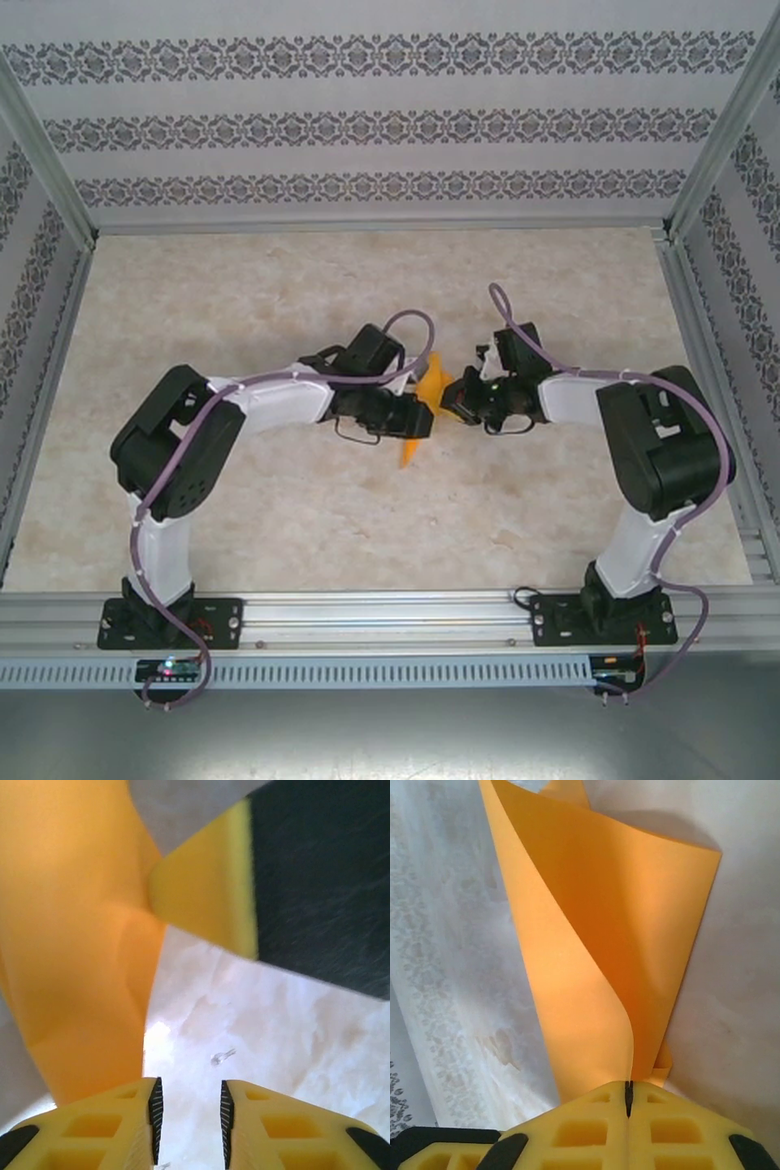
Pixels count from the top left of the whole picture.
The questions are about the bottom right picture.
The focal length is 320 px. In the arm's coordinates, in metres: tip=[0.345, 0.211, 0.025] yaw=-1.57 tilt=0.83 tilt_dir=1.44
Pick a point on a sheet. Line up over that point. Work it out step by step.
Sheet: at (605, 942)
Where the gripper would land: (655, 1082)
Error right in the image ~ -0.012 m
Error up in the image ~ 0.044 m
Image right, in the arm's axes = (cos(yaw), sin(yaw)) = (cos(-1.57), sin(-1.57)) = (0.001, -1.000)
Image up, in the arm's axes = (-sin(yaw), cos(yaw)) = (1.000, 0.001)
Move = error right * image right + error up * image up = -0.012 * (0.001, -1.000) + 0.044 * (1.000, 0.001) = (0.044, 0.012) m
Target = tip + move = (0.345, 0.211) + (0.044, 0.012) = (0.389, 0.223) m
Length of the move = sqrt(0.044**2 + 0.012**2) = 0.046 m
Lined up to begin with (within 0.02 m)? 0.046 >= 0.02, so no
